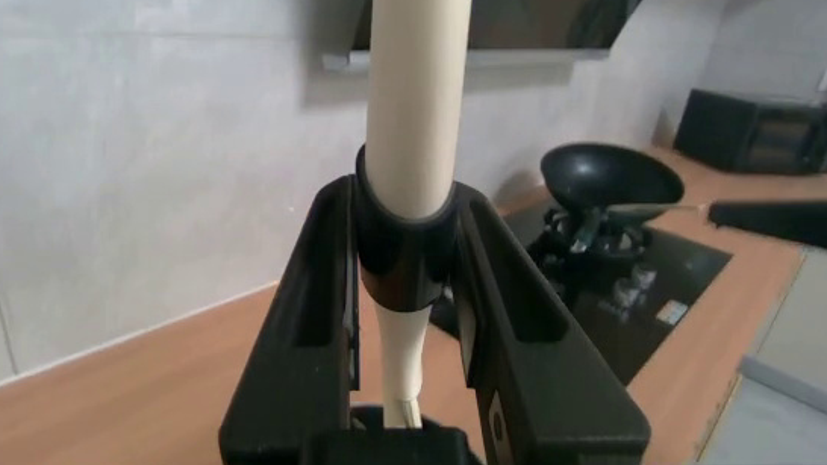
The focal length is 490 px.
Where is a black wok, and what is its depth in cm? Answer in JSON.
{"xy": [600, 174], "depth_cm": 101.6}
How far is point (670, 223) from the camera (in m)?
1.037
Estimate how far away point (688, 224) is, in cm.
104.0
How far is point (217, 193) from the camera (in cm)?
66.3
